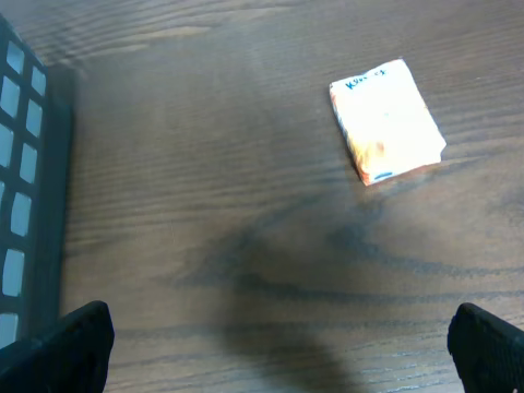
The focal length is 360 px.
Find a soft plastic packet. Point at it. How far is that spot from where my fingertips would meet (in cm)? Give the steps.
Where the fingertips would meet: at (274, 322), depth: about 9.5 cm
Soft plastic packet: at (395, 140), depth: about 22.4 cm
Forward = object depth - fingertip depth = 22.4 - 9.5 = 12.9 cm
Right of the fingertips: about 7.6 cm
Down from the fingertips: about -7.0 cm
Distance = sqrt(forward^2 + right^2 + down^2) = sqrt(12.9^2 + 7.6^2 + (-7.0)^2) = 16.5 cm
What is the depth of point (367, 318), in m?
0.213
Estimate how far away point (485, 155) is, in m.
0.236
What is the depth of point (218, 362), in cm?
21.7
